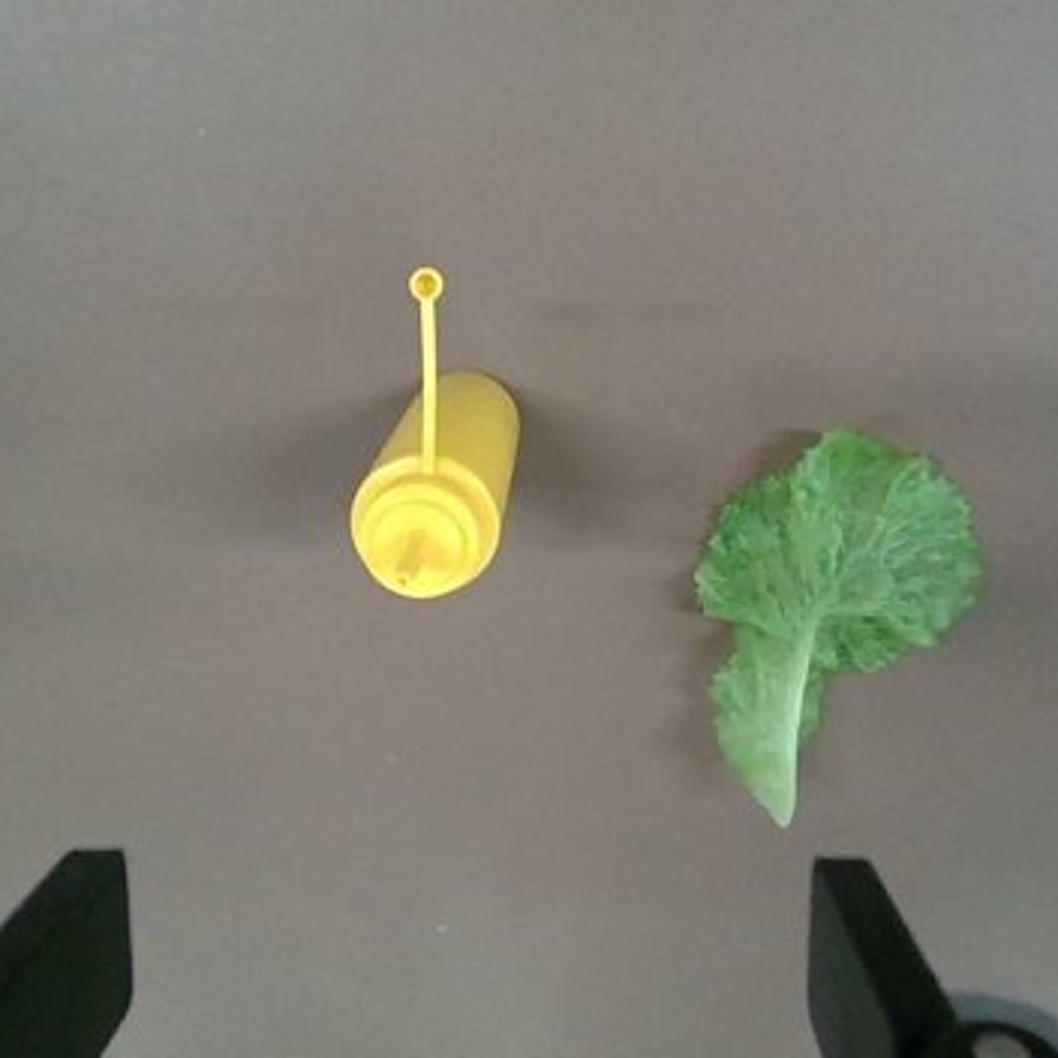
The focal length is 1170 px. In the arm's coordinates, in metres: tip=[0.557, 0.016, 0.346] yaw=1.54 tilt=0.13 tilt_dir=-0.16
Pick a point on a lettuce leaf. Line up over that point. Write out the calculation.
Lettuce leaf: at (840, 563)
Going straight down, the gripper lands at: (537, 404)
Error right in the picture ≈ 0.129 m
Error up in the picture ≈ -0.068 m
Picture right, in the arm's axes = (cos(yaw), sin(yaw)) = (cos(1.54), sin(1.54)) = (0.031, 1.000)
Picture up, in the arm's axes = (-sin(yaw), cos(yaw)) = (-1.000, 0.031)
Move = error right · picture right + error up · picture up = 0.129 · (0.031, 1.000) + (-0.068) · (-1.000, 0.031) = (0.072, 0.127) m
Goal = tip + move = (0.557, 0.016) + (0.072, 0.127) = (0.629, 0.143) m
Length of the move = √(0.072² + 0.127²) = 0.146 m
Already lined up (within 0.02 m)? 0.146 ≥ 0.02, so no
